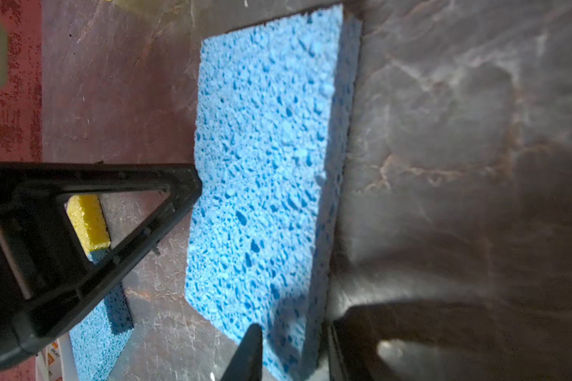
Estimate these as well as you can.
Question: From the end effector's own viewpoint, up or down to point at the blue sponge at (277, 70)?
Answer: Shift up.

Question: Would moving the gripper 9 centimeters in its pointing direction leave it still before the blue sponge at (277, 70)? Reply YES or NO.
Answer: NO.

Question: What left-right shift would put the TCP in line with the yellow sponge at (92, 234)?
Answer: Close to 17 centimeters left.

Question: Along the direction of approach, how far does the yellow sponge at (92, 234) lie ahead of the tips?
Answer: 13 centimeters or so.

